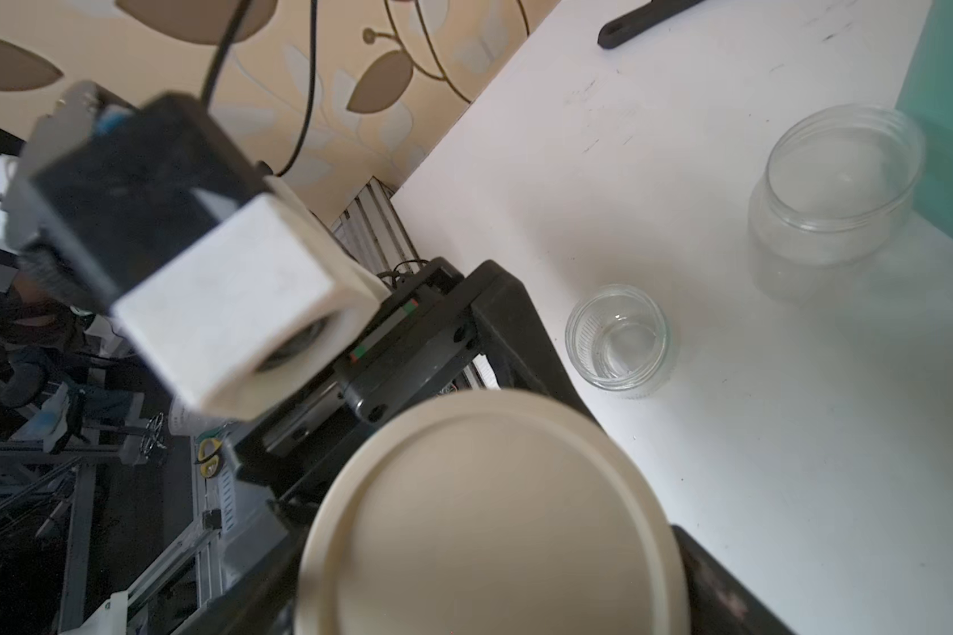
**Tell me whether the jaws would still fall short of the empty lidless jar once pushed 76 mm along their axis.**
yes

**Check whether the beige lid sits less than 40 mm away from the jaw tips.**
yes

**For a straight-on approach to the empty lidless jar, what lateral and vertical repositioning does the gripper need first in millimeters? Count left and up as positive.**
(-184, 63)

